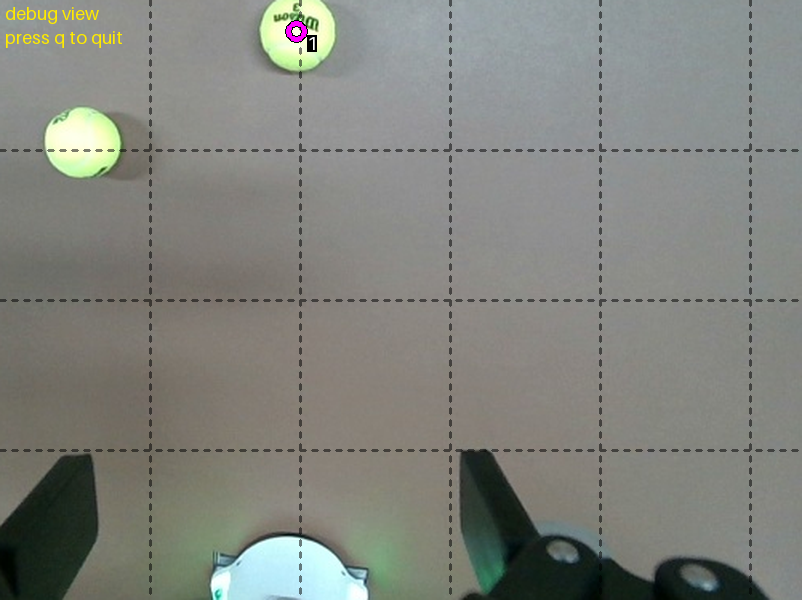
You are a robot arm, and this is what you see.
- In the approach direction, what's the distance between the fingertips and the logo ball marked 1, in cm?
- 40.3 centimetres
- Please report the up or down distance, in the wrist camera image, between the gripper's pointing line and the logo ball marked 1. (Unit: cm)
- up: 19.5 centimetres
